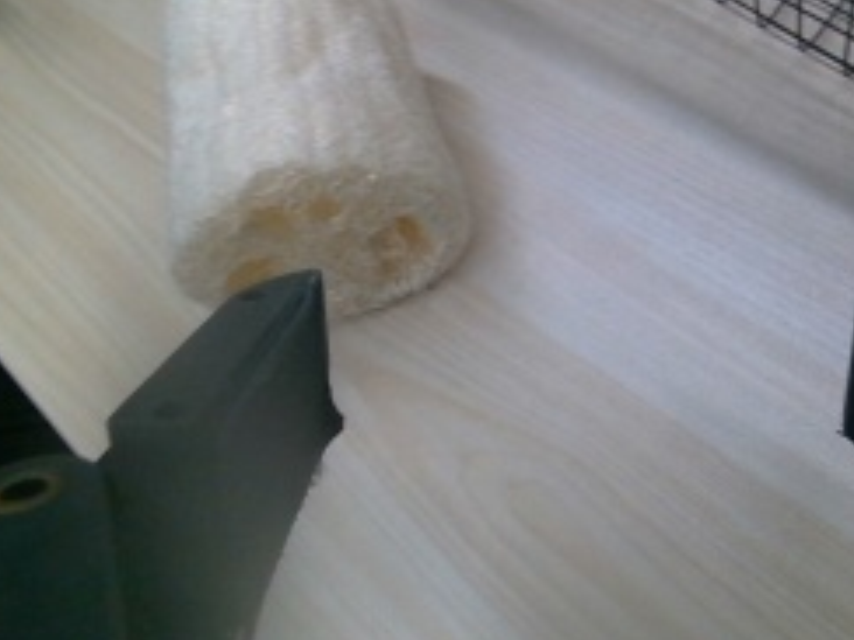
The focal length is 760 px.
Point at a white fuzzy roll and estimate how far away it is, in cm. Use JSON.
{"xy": [316, 187], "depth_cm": 15.2}
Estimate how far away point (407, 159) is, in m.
0.163
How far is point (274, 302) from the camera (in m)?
0.091
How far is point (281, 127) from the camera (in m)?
0.151
